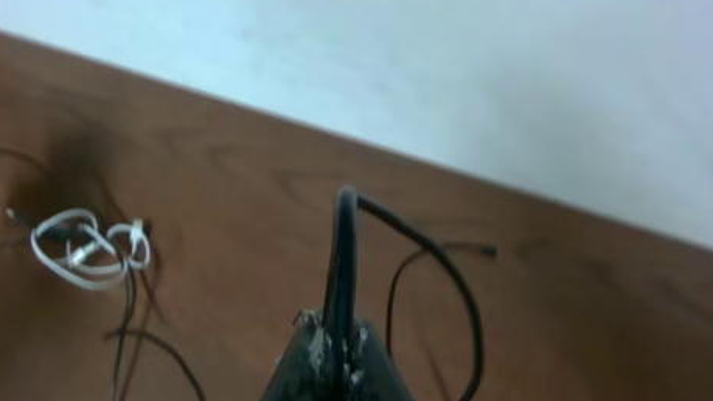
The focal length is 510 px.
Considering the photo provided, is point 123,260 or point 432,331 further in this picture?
point 123,260

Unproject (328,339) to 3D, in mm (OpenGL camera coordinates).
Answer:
(-5, -24, -90)

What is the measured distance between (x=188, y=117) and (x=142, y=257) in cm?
24.8

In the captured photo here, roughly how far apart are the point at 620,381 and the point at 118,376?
21.56 inches

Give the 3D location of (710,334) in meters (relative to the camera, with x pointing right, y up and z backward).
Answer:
(0.396, -0.150, -0.591)

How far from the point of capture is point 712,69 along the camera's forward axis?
1.556 ft

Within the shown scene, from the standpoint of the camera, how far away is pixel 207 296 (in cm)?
60.9

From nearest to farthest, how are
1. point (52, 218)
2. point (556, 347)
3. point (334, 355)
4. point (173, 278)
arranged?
point (334, 355), point (556, 347), point (173, 278), point (52, 218)

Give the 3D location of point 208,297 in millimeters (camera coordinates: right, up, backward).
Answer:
(-180, -118, -608)

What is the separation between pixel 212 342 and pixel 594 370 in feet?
1.392

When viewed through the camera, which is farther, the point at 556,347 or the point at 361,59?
the point at 361,59

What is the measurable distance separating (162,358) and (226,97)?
1.347 feet

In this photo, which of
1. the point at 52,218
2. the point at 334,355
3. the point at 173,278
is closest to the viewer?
the point at 334,355

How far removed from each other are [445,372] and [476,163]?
27.7 cm

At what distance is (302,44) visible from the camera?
63.9 cm

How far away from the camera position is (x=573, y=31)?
19.41 inches

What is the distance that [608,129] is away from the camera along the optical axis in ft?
1.864

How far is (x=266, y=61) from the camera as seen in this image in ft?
2.257

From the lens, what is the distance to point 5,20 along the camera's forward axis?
33.80 inches

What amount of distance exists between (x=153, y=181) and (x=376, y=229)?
32.6cm

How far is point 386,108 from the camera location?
2.202ft

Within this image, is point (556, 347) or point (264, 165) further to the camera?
point (264, 165)

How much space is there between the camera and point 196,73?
30.28 inches
